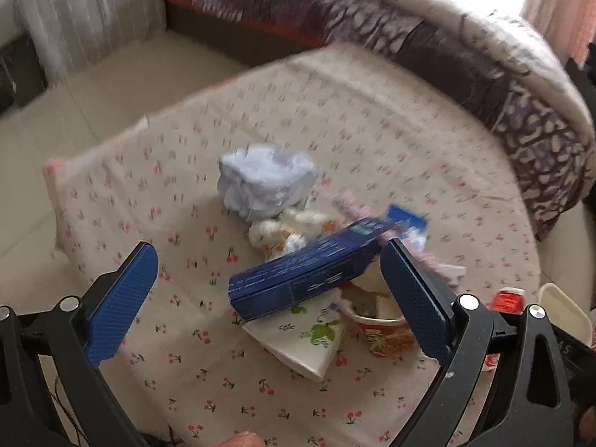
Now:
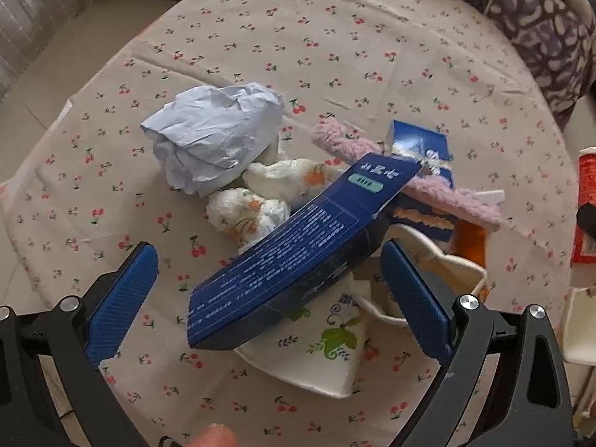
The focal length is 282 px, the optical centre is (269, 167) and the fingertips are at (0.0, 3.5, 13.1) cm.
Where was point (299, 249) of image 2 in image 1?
[312, 257]
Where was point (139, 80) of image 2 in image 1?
[210, 126]
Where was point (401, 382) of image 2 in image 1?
[359, 392]
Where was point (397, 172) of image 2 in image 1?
[382, 226]
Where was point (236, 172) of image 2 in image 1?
[277, 210]
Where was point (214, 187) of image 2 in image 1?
[259, 216]
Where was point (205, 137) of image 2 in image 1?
[264, 181]
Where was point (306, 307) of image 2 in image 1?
[305, 306]
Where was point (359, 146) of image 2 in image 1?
[363, 211]
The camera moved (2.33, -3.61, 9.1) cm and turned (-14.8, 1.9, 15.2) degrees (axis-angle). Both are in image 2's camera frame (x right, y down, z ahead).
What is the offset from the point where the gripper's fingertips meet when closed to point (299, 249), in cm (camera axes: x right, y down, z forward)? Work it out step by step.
Match in image 1: (312, 257)
Lens distortion: small
With the camera's turn undone = (312, 257) rotated by (14.8, -1.9, -15.2) degrees = (313, 170)
Parallax in y = 170 - 249 = -79 px
Pixels from centre = 170 - 167 = 3 px
Depth = (focal length * move down - pixels from centre * move ahead) / parallax = (282 * (-3.61) - 3 * 9.1) / (-79) = (-1018.02 - 27.3) / (-79) = -1045.32 / (-79) = 13.2 cm
Right of the camera = (x - centre x) * depth / focal length = (299 - 269) * 13.2 / 282 = 1.4 cm
Down from the camera = (y - centre y) * depth / focal length = (249 - 167) * 13.2 / 282 = 3.8 cm
Offset = (right, down, depth) - fingertips = (1.4, 3.8, 13.2) - (0.0, 3.5, 13.1) = (1.4, 0.3, 0.1) cm
Is that point where the fingertips would close? yes
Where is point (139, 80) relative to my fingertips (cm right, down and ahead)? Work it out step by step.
Match in image 1: (210, 126)
Lens distortion: too large to triangulate
Depth ~ 28.9 cm
Right of the camera ~ -15.0 cm
Down from the camera ~ -10.1 cm
Offset = (right, down, depth) - fingertips = (-15.0, -10.1, 28.9) - (0.0, 3.5, 13.1) = (-15.0, -13.6, 15.8) cm
Is that point where the fingertips would close? no
